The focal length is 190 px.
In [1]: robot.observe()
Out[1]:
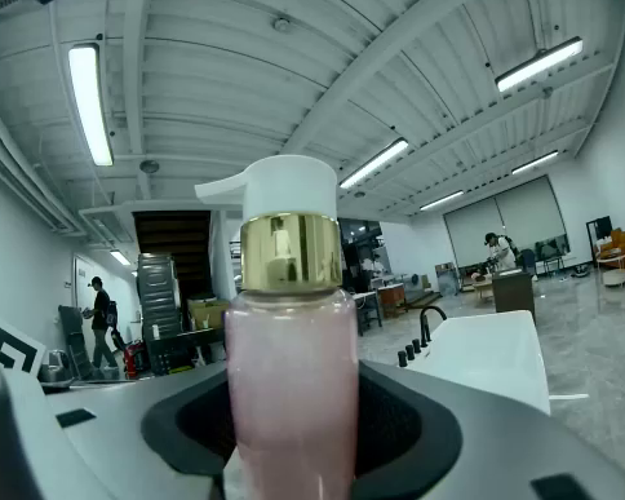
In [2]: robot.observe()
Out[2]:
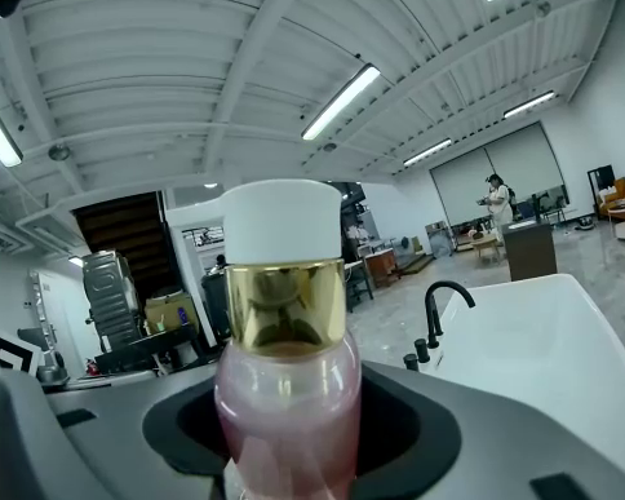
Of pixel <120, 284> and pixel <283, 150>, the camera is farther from pixel <283, 150>.
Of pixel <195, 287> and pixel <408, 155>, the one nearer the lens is pixel <195, 287>.
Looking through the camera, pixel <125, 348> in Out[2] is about 118 cm away.
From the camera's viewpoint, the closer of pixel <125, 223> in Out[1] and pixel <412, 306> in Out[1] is pixel <125, 223> in Out[1].
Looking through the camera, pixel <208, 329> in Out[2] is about 222 cm away.
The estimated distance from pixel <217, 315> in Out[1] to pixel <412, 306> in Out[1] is 468 cm.
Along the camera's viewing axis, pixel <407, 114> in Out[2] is 291 cm out.
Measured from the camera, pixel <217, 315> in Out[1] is 238 cm away.
